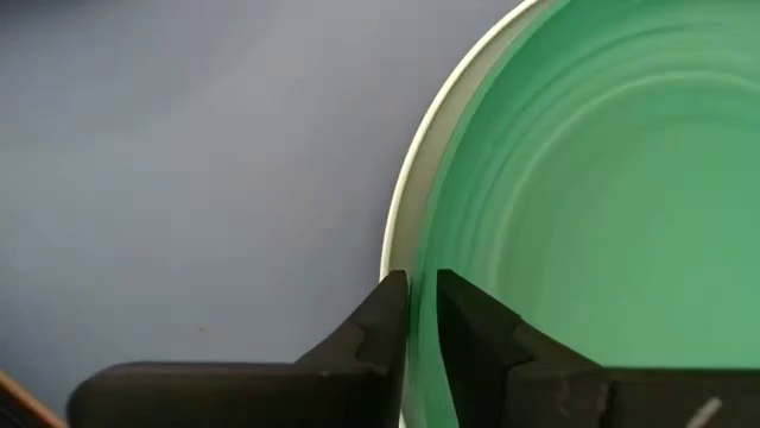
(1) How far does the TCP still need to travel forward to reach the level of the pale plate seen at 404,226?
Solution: 17 mm.
